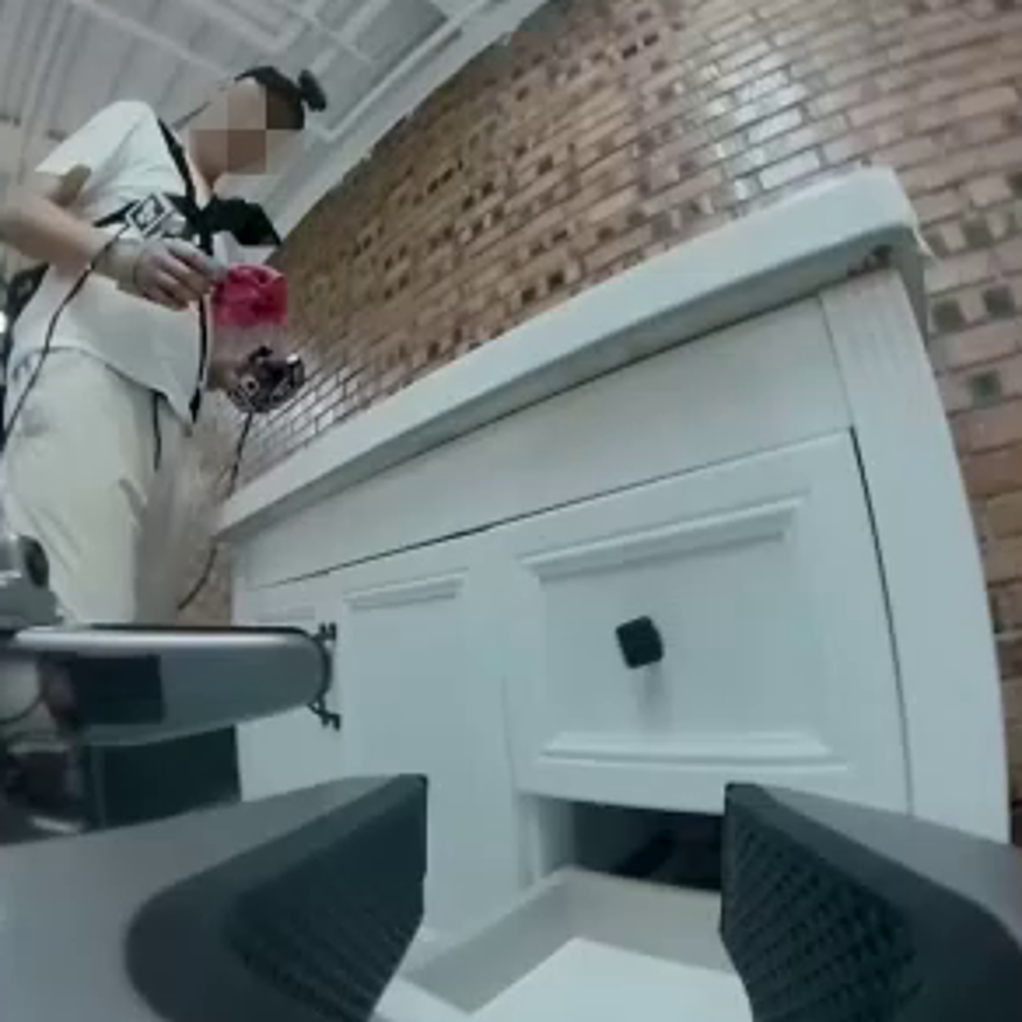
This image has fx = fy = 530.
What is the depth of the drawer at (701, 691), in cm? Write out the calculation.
Real size ≈ 21.7 cm
Opposite edges: (674, 477), (716, 810)
Size in pixels = √((716 - 674)² + (810 - 477)²) = 336 px
Depth = focal length · real size / size in pixels = 530 · 21.7 / 336 = 34.2 cm
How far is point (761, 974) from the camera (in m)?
0.085
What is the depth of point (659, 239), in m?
0.936
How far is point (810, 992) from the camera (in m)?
0.070
